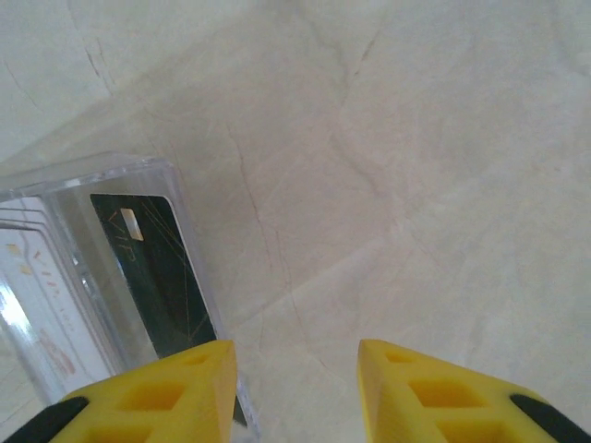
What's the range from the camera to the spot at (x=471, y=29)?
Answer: roughly 0.175m
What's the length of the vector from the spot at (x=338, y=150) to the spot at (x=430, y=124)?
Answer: roughly 0.052m
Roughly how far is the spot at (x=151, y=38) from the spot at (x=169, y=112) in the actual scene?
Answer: roughly 0.028m
